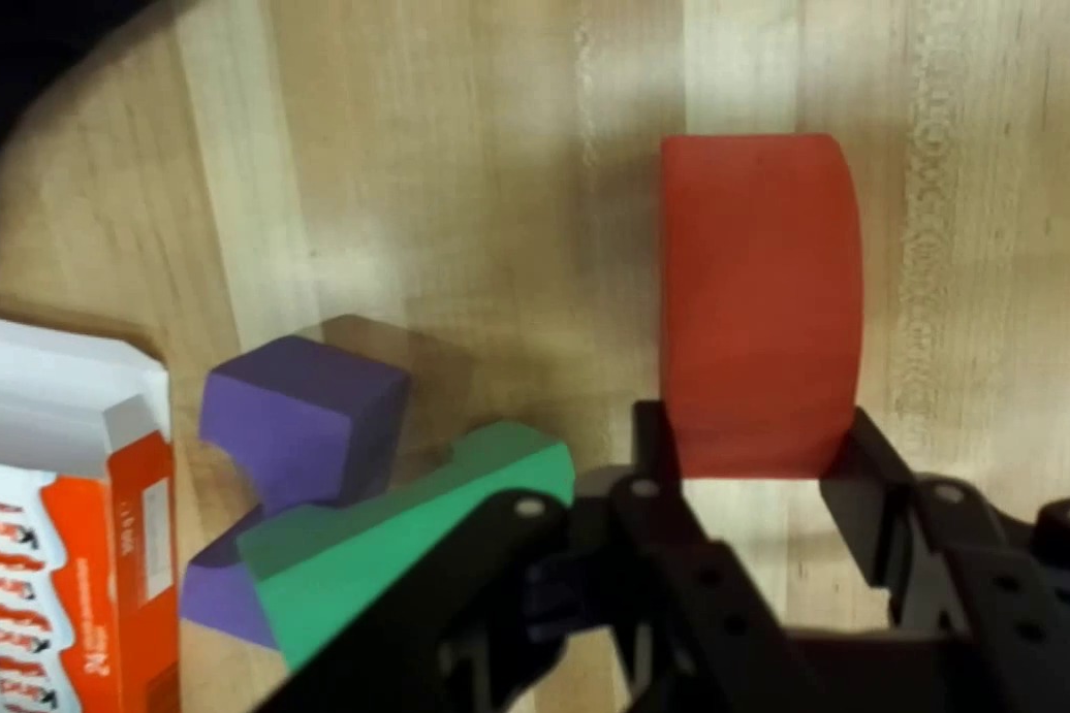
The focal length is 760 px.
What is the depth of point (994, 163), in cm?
18.2
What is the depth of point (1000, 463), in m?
0.202
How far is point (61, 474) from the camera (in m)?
0.210
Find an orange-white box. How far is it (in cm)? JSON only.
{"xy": [63, 409], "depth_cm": 23.1}
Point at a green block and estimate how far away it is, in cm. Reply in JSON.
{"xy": [324, 555], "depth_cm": 15.6}
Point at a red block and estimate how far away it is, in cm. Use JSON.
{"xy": [761, 215], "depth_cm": 15.0}
